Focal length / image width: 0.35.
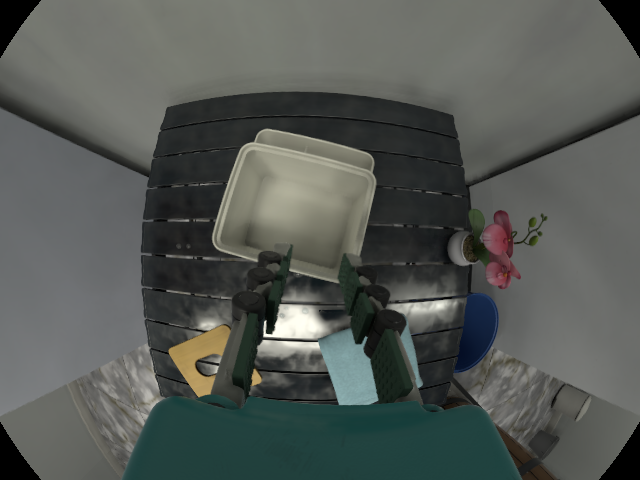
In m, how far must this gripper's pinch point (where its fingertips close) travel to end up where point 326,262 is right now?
0.15

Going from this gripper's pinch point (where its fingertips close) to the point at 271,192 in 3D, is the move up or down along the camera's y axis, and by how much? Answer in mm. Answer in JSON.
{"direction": "up", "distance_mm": 90}

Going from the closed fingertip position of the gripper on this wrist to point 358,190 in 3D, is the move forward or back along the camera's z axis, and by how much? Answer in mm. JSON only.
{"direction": "forward", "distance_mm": 120}

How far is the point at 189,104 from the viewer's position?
1.008ft

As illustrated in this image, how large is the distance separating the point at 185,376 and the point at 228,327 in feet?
0.46

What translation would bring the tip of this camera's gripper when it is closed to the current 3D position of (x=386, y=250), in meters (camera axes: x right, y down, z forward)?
(0.099, -0.008, 0.163)

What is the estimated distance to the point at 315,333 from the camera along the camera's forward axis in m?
0.30

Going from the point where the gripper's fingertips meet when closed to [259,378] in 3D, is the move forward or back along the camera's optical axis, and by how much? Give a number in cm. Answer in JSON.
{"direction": "forward", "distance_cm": 13.8}

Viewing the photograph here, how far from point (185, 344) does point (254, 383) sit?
0.415 ft

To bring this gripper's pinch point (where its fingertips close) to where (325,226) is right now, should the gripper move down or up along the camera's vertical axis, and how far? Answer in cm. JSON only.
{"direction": "up", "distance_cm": 4.2}

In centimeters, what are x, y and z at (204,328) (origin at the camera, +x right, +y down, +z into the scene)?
(-17.8, 13.7, 29.2)

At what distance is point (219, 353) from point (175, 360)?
9.4cm

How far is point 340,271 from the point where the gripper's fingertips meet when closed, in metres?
0.02

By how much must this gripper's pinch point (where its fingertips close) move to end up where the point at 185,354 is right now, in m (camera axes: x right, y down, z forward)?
(-0.217, 0.164, 0.133)

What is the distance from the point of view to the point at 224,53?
0.745 feet

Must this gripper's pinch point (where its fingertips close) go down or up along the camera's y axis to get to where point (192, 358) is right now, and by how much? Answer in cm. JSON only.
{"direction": "down", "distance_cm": 16.9}

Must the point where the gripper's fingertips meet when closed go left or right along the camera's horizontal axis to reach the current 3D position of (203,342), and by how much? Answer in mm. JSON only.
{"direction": "left", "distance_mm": 177}

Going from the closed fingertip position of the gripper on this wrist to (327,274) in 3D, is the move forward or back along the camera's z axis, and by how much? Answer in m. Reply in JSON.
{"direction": "forward", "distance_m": 0.065}

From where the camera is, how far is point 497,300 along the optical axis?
0.55 meters

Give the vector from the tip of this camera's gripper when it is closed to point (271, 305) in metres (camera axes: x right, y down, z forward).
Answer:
(-0.019, 0.006, -0.054)
